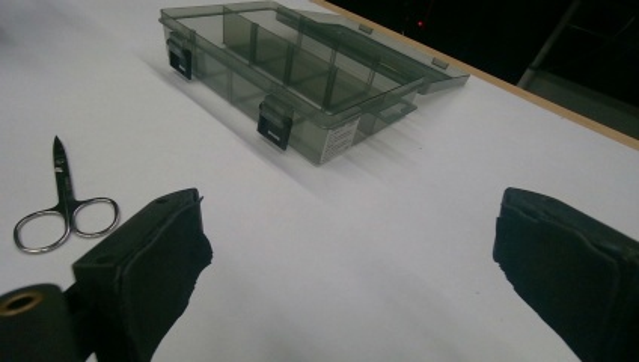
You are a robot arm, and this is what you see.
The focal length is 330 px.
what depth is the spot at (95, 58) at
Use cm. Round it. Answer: 28 cm
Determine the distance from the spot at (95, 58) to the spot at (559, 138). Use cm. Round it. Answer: 46 cm
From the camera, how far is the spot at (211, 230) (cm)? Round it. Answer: 18 cm
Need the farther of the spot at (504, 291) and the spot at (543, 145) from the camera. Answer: the spot at (543, 145)
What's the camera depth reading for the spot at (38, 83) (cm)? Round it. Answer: 24 cm
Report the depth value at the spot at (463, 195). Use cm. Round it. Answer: 24 cm
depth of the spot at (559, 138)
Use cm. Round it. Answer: 34 cm
